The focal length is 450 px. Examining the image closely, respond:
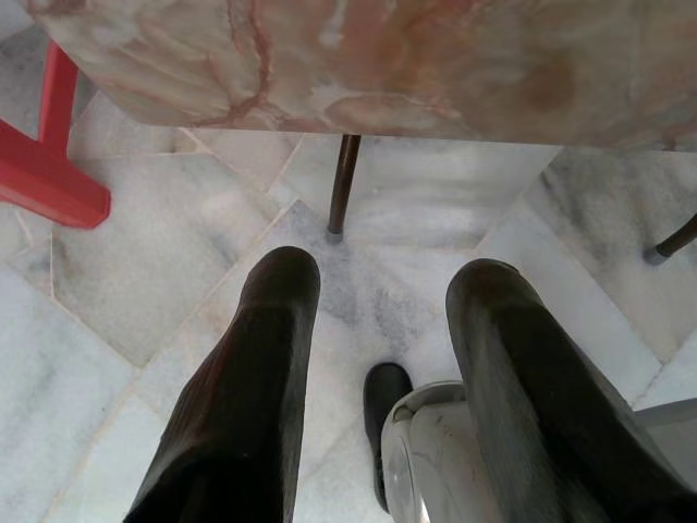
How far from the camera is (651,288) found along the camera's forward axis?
0.666 m

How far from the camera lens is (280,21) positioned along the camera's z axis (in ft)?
0.910

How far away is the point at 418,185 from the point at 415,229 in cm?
6.9

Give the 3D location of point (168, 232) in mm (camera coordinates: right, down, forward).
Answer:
(-273, -40, 667)

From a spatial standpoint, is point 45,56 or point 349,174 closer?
point 349,174

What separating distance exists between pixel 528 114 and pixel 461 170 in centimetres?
31.3

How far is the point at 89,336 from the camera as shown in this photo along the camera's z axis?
2.110ft

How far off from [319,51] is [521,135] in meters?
0.212

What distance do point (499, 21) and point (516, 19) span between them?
0.033 ft

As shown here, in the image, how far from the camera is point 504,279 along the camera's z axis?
0.301ft

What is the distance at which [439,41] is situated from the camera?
0.289m

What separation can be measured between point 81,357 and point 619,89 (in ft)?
2.366

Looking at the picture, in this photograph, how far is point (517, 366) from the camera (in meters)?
0.068

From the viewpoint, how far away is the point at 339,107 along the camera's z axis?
0.377 m

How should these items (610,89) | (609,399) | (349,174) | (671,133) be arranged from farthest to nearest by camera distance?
(349,174) > (671,133) > (610,89) > (609,399)

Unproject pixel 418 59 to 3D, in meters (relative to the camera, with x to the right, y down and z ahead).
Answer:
(0.048, -0.140, 0.308)

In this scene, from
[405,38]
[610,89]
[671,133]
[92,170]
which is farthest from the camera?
[92,170]

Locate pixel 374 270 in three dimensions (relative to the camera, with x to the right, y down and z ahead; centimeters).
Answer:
(3.6, 1.7, 65.9)

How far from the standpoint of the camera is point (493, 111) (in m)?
0.373

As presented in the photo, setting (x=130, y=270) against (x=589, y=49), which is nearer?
(x=589, y=49)

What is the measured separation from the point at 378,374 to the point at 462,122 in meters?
0.371

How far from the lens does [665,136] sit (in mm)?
402

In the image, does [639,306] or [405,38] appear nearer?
[405,38]
